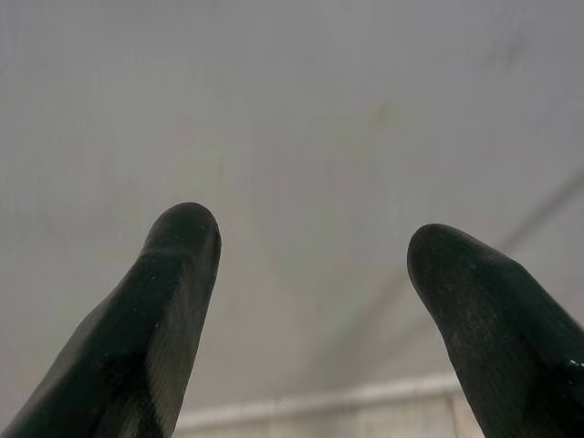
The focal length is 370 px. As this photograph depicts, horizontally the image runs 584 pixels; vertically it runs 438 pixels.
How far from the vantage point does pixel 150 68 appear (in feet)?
0.71

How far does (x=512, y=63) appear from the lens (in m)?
0.23

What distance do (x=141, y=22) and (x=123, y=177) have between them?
0.378 feet

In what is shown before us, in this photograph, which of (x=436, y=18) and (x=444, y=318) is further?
(x=436, y=18)

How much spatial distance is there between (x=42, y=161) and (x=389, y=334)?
1.469ft

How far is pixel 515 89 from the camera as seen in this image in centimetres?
24.6

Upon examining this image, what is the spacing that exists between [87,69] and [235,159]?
10.5cm

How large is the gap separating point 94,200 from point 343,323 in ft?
1.06

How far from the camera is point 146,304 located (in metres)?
0.06

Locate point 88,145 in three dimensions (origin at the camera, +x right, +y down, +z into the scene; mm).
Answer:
(-140, -50, 252)

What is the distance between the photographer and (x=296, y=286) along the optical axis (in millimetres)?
398

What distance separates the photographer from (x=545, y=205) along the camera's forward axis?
0.33 m

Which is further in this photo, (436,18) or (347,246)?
(347,246)

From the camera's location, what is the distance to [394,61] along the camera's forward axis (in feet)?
0.74

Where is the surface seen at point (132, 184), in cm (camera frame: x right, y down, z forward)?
(-12.1, -2.6, 27.9)

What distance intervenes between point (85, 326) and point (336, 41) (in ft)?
0.67

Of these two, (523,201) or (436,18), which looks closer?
(436,18)

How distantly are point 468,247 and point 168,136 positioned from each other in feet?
0.72

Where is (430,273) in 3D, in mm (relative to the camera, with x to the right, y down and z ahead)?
(34, 14, 93)

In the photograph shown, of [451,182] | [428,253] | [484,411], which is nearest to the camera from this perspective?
[484,411]

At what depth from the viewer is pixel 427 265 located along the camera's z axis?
0.310ft

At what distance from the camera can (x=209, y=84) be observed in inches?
8.95

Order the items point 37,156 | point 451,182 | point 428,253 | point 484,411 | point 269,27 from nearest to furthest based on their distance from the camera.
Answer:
1. point 484,411
2. point 428,253
3. point 269,27
4. point 37,156
5. point 451,182
